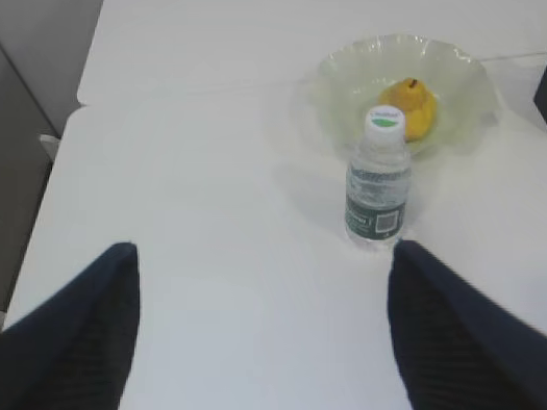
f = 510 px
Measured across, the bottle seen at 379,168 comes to 5.5 centimeters.
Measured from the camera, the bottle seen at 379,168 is 44.1 centimeters away.
